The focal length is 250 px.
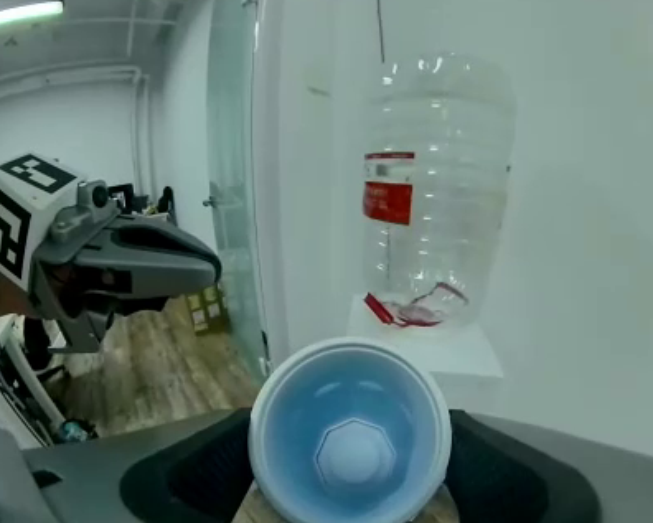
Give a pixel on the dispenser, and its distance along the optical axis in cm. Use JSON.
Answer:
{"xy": [454, 350], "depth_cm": 41.5}

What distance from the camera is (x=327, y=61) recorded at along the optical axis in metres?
0.746

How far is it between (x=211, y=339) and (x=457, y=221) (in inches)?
74.40

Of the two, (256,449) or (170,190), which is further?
(170,190)

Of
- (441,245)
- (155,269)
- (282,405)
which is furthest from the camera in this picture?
(441,245)

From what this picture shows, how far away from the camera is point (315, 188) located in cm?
86.7

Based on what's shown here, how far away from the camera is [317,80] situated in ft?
2.460

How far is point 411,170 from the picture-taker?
0.320 metres

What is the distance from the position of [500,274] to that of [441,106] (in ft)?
1.494

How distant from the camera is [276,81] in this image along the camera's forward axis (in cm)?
67.6

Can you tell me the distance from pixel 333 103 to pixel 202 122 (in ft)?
4.878

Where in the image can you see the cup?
(350, 438)

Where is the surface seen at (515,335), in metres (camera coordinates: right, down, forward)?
(0.494, 0.186, 0.530)

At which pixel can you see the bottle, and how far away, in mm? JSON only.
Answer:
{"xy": [432, 183], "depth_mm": 314}

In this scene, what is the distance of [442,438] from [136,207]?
163.36 inches

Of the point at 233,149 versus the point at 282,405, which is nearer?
the point at 282,405

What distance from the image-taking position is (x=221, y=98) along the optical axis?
0.955 m

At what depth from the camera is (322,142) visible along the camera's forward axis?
32.72 inches

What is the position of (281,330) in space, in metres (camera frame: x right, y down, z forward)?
(-0.179, 0.267, 0.941)

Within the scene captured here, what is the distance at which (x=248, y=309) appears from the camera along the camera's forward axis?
1.067 metres
